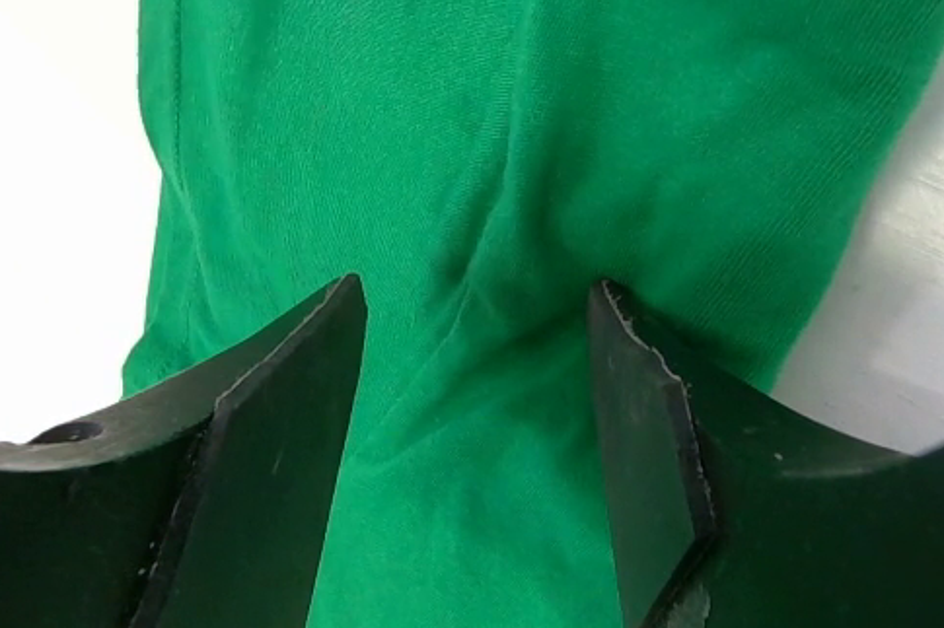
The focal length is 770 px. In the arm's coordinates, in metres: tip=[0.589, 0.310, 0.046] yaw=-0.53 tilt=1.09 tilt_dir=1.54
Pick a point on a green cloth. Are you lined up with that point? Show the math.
Green cloth: pixel (483, 61)
Going straight down, the gripper lands at: (489, 293)
Offset right in the image: about -0.004 m
Offset up in the image: about 0.047 m
Image right, in the arm's axes = (cos(yaw), sin(yaw)) = (cos(-0.53), sin(-0.53)) = (0.863, -0.506)
Image up, in the arm's axes = (-sin(yaw), cos(yaw)) = (0.506, 0.863)
Move = offset right * image right + offset up * image up = -0.004 * (0.863, -0.506) + 0.047 * (0.506, 0.863) = (0.020, 0.043) m
New position = tip + move = (0.589, 0.310) + (0.020, 0.043) = (0.609, 0.353) m
Distance to move = sqrt(0.020^2 + 0.043^2) = 0.047 m
Lined up (within 0.02 m)? 0.047 >= 0.02, so no
